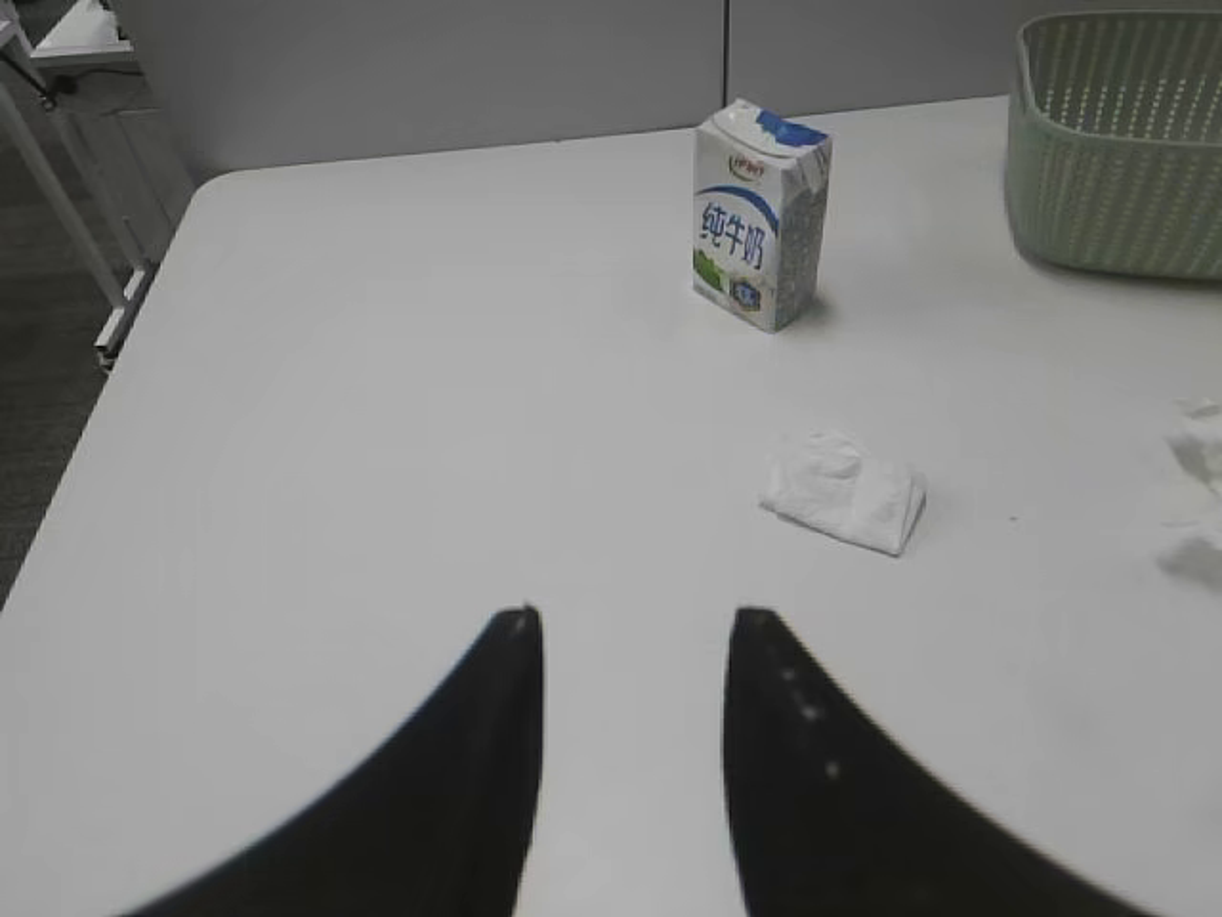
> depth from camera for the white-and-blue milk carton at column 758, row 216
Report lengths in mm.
464
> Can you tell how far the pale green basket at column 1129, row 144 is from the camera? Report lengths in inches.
17.9
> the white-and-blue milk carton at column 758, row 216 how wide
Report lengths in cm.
6.7
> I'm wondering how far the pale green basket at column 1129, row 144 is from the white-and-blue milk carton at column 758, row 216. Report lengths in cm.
17.8
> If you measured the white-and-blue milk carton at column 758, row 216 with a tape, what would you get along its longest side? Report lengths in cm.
10.9
